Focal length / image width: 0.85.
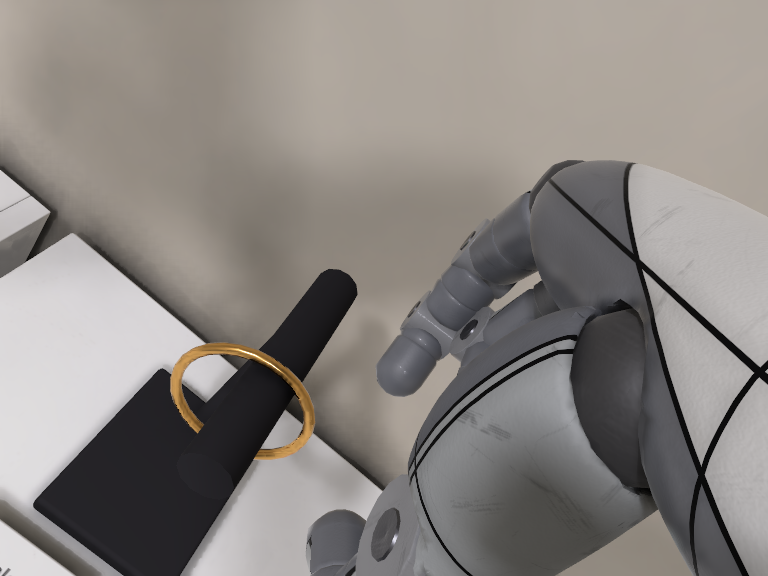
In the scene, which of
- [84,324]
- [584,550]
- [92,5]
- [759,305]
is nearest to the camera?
[759,305]

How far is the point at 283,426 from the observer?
0.499 meters

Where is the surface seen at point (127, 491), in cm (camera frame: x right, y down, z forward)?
(-15.1, 12.0, 38.4)

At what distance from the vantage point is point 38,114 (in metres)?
0.459

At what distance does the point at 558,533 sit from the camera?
3.47 inches

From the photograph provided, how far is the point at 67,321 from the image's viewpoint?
436 mm

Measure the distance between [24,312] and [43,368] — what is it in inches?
1.64

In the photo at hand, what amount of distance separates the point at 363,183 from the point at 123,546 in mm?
253

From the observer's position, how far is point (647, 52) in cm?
32.6

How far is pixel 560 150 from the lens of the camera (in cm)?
36.4

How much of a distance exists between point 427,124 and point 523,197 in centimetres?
24.2

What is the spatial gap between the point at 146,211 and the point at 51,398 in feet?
0.484

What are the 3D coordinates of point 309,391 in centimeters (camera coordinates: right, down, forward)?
(-5.9, 8.2, 52.0)

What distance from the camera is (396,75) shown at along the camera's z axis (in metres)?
0.370

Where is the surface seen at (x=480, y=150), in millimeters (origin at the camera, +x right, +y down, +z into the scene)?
(56, -79, 377)

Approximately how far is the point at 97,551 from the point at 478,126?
31.8 centimetres

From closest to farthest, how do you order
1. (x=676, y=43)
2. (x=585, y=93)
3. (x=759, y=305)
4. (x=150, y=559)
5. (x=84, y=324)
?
(x=759, y=305), (x=676, y=43), (x=585, y=93), (x=150, y=559), (x=84, y=324)

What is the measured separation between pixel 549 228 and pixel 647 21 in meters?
0.256

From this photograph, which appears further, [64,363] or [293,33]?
[64,363]

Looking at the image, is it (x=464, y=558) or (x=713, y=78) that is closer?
(x=464, y=558)

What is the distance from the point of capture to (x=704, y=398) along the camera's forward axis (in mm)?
67

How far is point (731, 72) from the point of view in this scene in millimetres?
320

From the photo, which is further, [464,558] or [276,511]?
[276,511]
